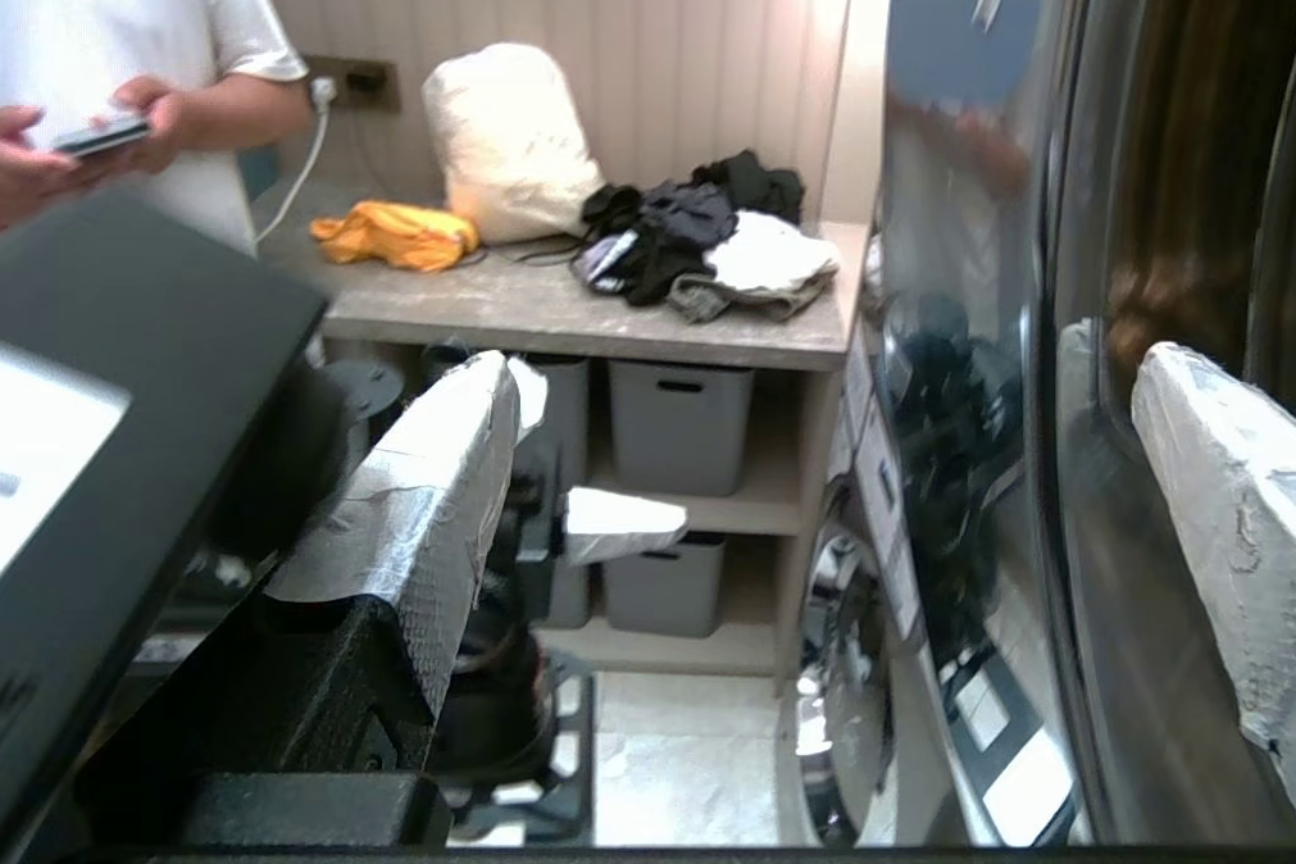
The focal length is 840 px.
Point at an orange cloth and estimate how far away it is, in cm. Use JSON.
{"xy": [405, 233], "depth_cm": 132.1}
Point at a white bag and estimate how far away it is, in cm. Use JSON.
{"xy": [508, 137], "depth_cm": 135.2}
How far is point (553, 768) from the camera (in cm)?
57.6
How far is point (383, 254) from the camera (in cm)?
133.5
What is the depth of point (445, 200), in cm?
143.4
